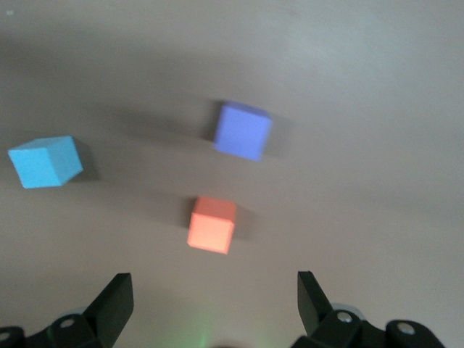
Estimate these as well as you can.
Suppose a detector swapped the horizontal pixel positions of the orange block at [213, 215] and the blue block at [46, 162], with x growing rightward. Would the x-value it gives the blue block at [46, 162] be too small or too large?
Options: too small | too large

too large

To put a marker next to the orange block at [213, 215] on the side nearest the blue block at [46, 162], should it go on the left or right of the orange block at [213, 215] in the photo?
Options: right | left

left

